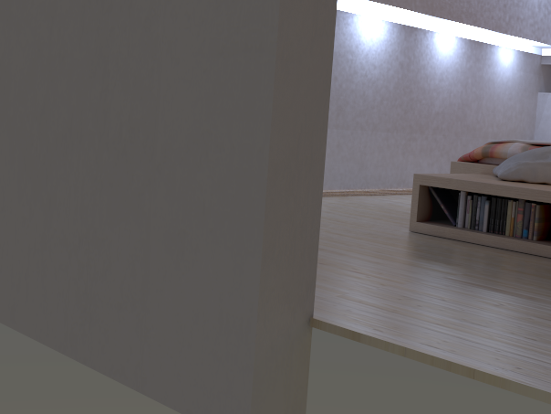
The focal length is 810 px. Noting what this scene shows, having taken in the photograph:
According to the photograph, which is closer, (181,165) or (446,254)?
(181,165)

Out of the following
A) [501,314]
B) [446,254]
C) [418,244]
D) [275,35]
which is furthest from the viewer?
[418,244]

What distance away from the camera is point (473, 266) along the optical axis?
329cm

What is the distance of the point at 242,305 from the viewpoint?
86.7 inches

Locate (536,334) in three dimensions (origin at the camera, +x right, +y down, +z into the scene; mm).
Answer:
(737, 361, 2253)

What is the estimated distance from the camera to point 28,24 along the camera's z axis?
9.98 feet

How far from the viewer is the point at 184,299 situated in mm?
2387

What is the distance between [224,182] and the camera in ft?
7.36

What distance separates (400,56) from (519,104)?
1.85 meters

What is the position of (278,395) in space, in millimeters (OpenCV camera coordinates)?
(10, 517, 2256)

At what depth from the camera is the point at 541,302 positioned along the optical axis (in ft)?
8.78

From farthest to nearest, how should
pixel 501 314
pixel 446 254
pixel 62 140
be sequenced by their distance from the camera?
pixel 446 254
pixel 62 140
pixel 501 314

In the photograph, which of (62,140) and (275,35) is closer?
(275,35)

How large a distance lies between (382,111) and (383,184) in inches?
21.8

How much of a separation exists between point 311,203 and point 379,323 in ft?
1.28

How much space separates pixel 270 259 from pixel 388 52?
413cm

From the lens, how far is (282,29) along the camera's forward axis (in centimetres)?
208

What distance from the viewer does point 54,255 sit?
9.63ft

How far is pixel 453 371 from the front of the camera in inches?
76.8

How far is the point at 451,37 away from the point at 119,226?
180 inches

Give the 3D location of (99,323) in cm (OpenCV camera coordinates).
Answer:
(-57, 38, 273)

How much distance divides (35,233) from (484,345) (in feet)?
5.63

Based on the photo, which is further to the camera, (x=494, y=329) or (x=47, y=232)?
(x=47, y=232)
